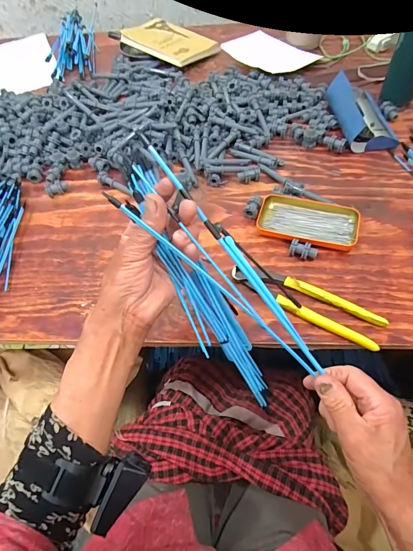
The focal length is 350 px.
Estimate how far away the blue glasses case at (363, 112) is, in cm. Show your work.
Edge pixels: (339, 71), (386, 150)
Physical size ≈ 16.9 cm
Size in pixels = sqrt((386 - 339)^2 + (150 - 71)^2) = 92 px
Distance from the camera = focal length * physical size / size in pixels = 350 * 16.9 / 92 = 64.3 cm
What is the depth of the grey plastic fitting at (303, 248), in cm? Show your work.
Edge pixels: (289, 246), (317, 255)
Physical size ≈ 4.2 cm
Size in pixels = sqrt((317 - 289)^2 + (255 - 246)^2) = 29 px
Distance from the camera = focal length * physical size / size in pixels = 350 * 4.2 / 29 = 50.7 cm
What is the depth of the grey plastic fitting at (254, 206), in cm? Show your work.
Edge pixels: (257, 195), (249, 218)
Physical size ≈ 3.9 cm
Size in pixels = sqrt((257 - 249)^2 + (218 - 195)^2) = 24 px
Distance from the camera = focal length * physical size / size in pixels = 350 * 3.9 / 24 = 56.9 cm
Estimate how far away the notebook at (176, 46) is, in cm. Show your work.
Edge pixels: (120, 31), (220, 51)
Physical size ≈ 24.8 cm
Size in pixels = sqrt((220 - 120)^2 + (51 - 31)^2) = 102 px
Distance from the camera = focal length * physical size / size in pixels = 350 * 24.8 / 102 = 85.1 cm
